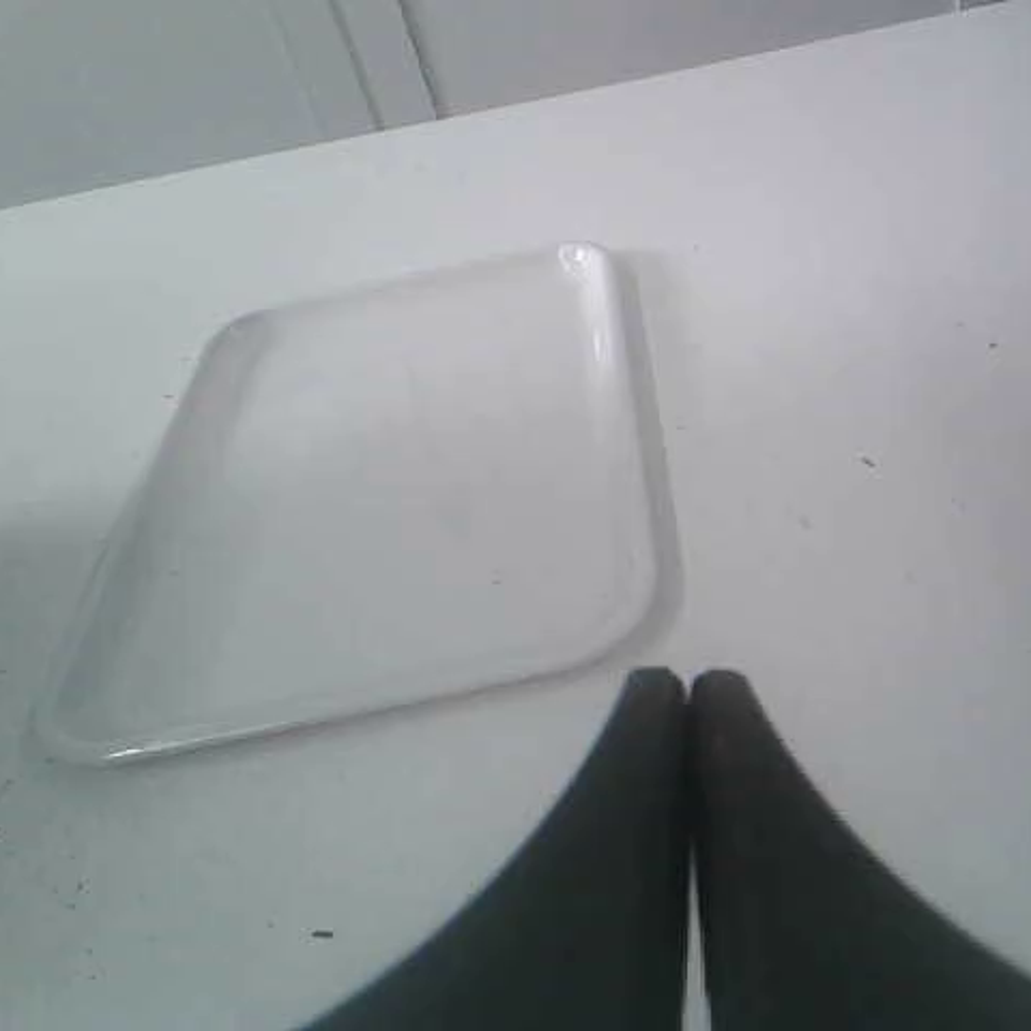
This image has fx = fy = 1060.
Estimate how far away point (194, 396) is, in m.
0.447
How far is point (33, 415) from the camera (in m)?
0.456
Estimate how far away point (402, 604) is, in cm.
33.4
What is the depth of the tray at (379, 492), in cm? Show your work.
True span ≈ 20.3 cm
Opposite edges: (100, 559), (661, 439)
Apparent span = √((661 − 100)² + (559 − 439)²) = 574 px
Distance from the camera = focal length × true span / apparent span = 1060 × 20.3 / 574 = 37.5 cm
